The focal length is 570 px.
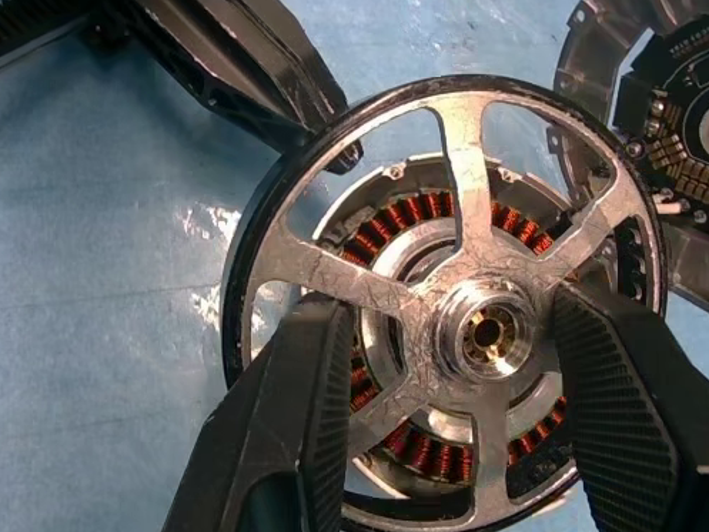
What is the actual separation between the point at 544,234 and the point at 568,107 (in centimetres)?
6.5

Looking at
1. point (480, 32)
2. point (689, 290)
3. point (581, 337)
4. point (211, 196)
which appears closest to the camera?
point (581, 337)

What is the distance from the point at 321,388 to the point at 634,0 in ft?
0.375

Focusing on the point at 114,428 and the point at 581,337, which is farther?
the point at 114,428

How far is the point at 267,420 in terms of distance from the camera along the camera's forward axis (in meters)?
0.067

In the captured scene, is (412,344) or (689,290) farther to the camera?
(689,290)

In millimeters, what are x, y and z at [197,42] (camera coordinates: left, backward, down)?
(37, -133, -53)

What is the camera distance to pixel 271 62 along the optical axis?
133 millimetres

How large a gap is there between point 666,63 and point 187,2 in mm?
115

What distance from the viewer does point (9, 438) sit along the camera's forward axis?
0.146m

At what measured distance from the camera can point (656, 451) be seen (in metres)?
0.062

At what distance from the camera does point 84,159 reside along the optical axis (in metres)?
0.169

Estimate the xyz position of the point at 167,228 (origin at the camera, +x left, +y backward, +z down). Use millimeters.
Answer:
(55, -169, -11)

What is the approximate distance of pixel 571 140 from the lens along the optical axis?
108mm

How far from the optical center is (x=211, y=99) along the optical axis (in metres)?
0.141

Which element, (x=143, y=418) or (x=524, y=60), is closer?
(x=143, y=418)

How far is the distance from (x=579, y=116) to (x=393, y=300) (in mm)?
46

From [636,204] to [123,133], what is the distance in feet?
0.476

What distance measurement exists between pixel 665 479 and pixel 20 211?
0.167 m

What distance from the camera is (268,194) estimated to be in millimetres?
89

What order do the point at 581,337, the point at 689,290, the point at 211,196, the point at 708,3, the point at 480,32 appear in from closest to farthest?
the point at 581,337 < the point at 708,3 < the point at 689,290 < the point at 211,196 < the point at 480,32

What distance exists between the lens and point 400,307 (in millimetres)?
91

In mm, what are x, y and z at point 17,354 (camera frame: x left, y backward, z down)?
(87, -152, 23)
